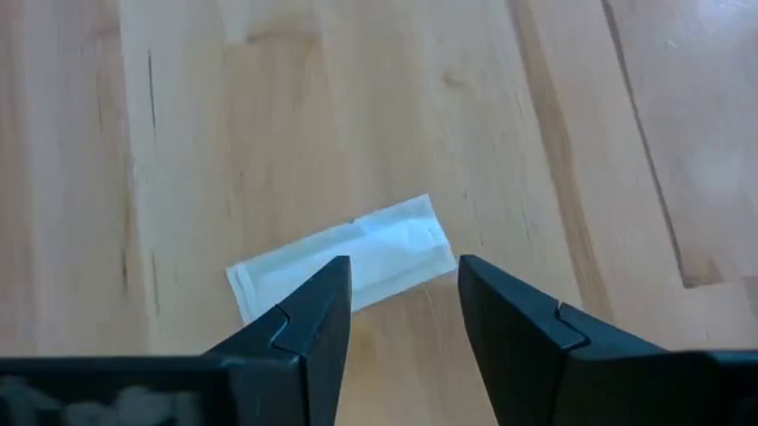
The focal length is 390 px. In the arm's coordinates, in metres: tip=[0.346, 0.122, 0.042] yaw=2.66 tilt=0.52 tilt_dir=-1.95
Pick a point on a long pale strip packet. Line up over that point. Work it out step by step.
Long pale strip packet: at (385, 249)
Going straight down, the gripper lands at: (410, 275)
Error right in the image ≈ -0.010 m
Error up in the image ≈ 0.011 m
Image right, in the arm's axes = (cos(yaw), sin(yaw)) = (cos(2.66), sin(2.66)) = (-0.886, 0.463)
Image up, in the arm's axes = (-sin(yaw), cos(yaw)) = (-0.463, -0.886)
Move = error right × image right + error up × image up = -0.010 × (-0.886, 0.463) + 0.011 × (-0.463, -0.886) = (0.004, -0.014) m
New position = tip + move = (0.346, 0.122) + (0.004, -0.014) = (0.350, 0.108) m
Distance to move = √(0.004² + (-0.014)²) = 0.015 m
Lined up before the move (within 0.02 m)? 0.015 < 0.02, so yes
